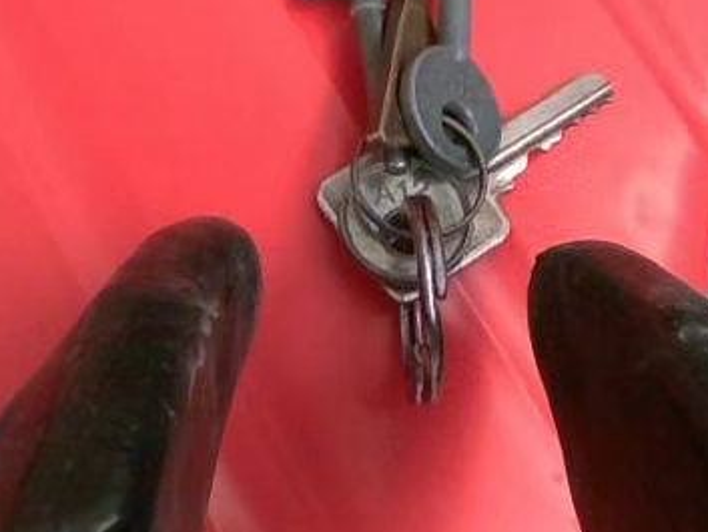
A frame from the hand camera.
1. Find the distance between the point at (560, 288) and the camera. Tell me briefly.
I'd say 10.3 centimetres.
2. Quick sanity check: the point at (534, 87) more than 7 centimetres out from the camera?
yes
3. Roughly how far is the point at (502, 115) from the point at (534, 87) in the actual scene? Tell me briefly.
My estimate is 0.8 centimetres.
